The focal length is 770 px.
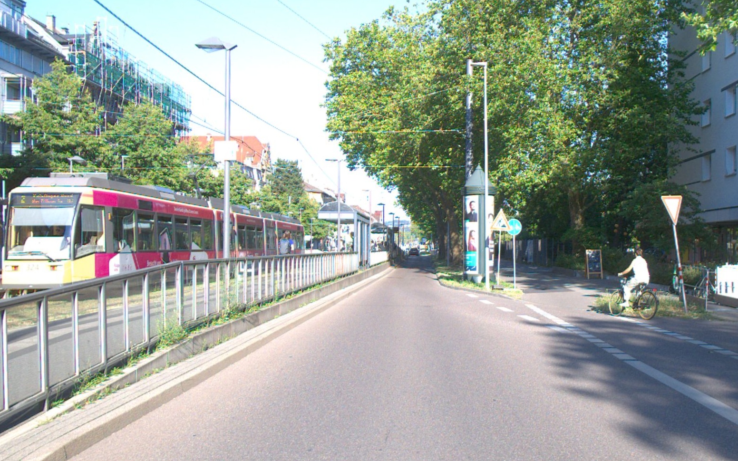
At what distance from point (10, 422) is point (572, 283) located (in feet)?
102

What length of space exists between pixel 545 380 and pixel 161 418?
484 centimetres

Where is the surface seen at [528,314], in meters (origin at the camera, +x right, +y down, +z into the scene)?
(4.38, 2.19, 20.87)

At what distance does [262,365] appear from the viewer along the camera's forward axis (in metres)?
10.9

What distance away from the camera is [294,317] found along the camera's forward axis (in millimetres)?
17081

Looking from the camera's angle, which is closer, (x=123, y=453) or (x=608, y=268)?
(x=123, y=453)

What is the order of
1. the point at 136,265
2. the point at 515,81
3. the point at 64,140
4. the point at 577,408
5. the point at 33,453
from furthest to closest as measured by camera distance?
1. the point at 64,140
2. the point at 515,81
3. the point at 136,265
4. the point at 577,408
5. the point at 33,453

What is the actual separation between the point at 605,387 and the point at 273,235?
122 ft

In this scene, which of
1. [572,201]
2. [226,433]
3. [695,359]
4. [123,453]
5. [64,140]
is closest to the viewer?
[123,453]

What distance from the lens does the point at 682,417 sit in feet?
24.3

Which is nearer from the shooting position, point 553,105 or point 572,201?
point 553,105

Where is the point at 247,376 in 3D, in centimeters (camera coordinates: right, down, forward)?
(-156, 180, 1001)

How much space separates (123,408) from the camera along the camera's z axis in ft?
23.9

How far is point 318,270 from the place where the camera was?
22784 mm

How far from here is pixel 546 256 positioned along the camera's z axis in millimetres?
55736

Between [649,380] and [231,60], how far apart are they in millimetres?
8358

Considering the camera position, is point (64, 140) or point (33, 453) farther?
point (64, 140)

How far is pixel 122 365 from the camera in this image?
26.2 feet

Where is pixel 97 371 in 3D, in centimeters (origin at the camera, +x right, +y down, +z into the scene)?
(-290, 144, 837)

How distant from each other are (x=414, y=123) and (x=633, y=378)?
40251 millimetres

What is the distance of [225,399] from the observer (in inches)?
332

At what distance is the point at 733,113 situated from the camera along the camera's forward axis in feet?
121

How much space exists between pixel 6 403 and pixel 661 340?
1117 cm
